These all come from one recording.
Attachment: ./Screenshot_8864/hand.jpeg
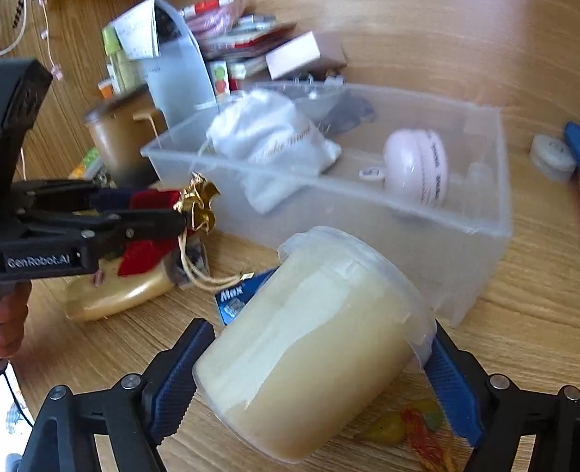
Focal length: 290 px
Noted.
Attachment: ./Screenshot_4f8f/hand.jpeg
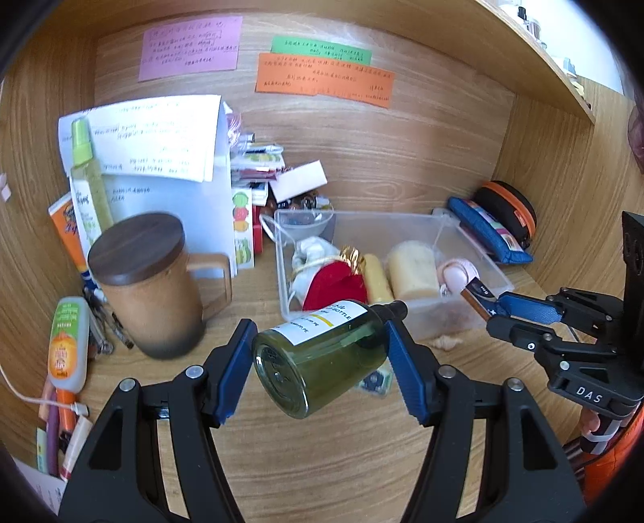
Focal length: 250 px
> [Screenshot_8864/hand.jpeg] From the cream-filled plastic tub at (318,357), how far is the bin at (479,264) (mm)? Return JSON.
{"value_mm": 82}
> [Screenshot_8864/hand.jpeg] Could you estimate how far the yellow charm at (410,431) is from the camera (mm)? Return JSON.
{"value_mm": 95}
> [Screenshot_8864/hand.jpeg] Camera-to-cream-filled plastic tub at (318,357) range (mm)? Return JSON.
{"value_mm": 73}
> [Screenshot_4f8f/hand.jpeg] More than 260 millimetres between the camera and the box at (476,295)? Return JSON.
{"value": false}
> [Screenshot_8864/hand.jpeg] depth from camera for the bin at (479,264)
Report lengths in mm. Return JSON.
{"value_mm": 103}
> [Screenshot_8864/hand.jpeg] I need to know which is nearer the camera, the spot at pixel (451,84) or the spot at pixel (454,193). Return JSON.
{"value": "spot at pixel (454,193)"}
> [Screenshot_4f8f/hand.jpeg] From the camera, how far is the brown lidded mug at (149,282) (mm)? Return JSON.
{"value_mm": 138}
